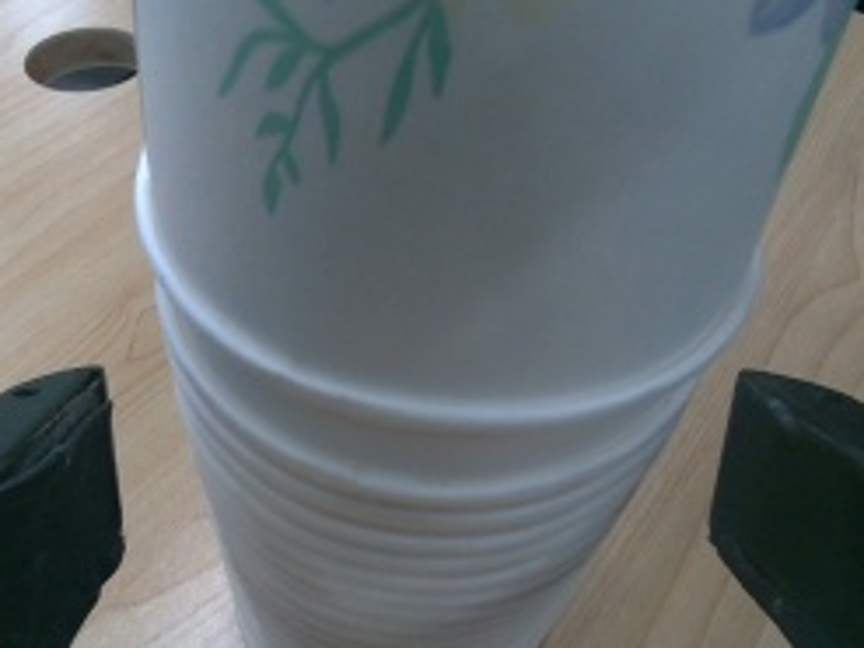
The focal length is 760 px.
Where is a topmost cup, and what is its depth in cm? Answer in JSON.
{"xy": [466, 180], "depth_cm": 5.7}
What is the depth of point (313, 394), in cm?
7.4
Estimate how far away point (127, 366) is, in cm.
21.3
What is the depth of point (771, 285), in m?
0.24
